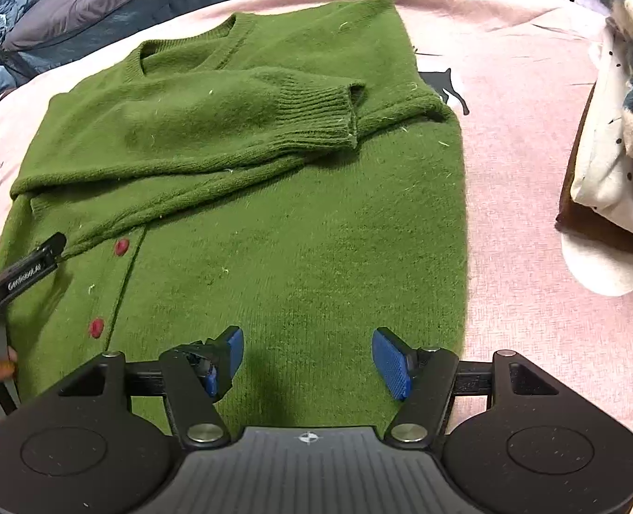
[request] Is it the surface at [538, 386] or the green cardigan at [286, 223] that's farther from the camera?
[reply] the green cardigan at [286, 223]
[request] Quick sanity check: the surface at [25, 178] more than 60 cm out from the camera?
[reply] no
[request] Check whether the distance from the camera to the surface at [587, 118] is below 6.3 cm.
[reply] no
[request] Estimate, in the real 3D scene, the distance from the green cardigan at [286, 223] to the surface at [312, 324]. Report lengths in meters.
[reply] around 0.068 m
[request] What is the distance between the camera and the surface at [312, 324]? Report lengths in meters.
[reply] around 0.179 m
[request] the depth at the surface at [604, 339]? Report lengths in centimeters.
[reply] around 14.7 cm
